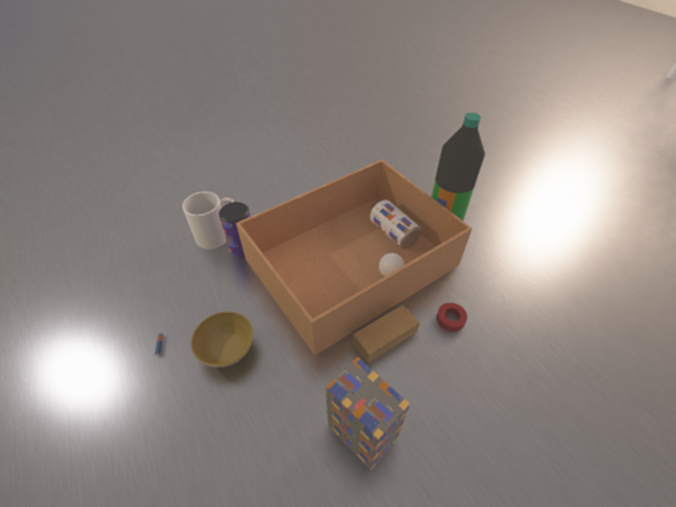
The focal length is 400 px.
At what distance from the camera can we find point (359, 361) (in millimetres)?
587

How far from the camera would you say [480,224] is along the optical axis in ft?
3.315

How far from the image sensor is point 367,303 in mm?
760

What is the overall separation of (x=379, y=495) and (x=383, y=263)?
1.421 ft

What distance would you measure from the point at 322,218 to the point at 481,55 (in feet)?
4.019

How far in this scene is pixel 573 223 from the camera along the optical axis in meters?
1.013

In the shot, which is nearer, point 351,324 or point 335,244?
point 351,324

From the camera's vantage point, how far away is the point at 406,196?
96.9cm

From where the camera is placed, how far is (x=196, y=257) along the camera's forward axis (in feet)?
3.077

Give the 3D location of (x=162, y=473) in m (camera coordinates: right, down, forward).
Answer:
(-0.282, 0.353, 0.633)

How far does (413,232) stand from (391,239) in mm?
60

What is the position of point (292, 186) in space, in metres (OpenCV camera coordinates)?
(-0.129, -0.189, 1.112)

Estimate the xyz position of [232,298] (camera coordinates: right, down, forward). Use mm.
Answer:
(-228, 98, 859)

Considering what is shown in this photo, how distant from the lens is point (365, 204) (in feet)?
3.469

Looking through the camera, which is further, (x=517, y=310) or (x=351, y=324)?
(x=517, y=310)

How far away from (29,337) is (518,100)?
5.248 feet

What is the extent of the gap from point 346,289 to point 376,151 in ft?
1.774

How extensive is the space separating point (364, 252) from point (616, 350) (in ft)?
1.788

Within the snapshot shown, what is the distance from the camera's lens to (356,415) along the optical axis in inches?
21.07

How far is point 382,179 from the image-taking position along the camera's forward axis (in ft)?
3.342

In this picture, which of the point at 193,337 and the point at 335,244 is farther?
the point at 335,244
